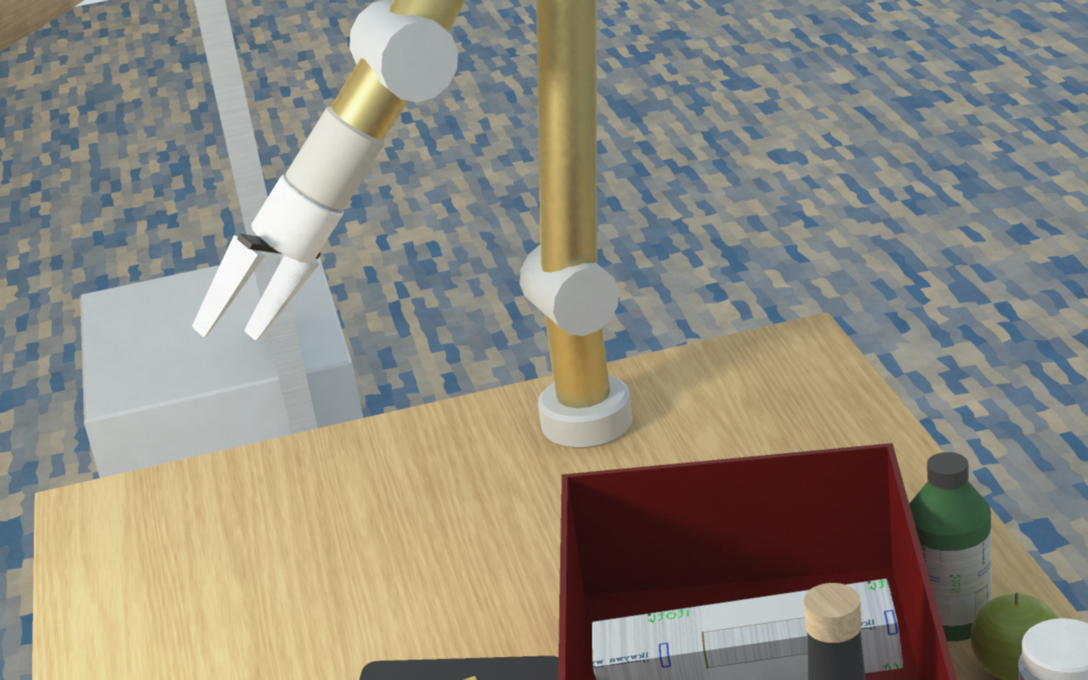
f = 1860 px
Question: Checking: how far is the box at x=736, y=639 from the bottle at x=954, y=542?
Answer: 0.21 m

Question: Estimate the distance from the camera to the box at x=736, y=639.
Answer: 1.26 m

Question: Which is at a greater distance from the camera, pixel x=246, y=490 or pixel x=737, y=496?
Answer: pixel x=246, y=490

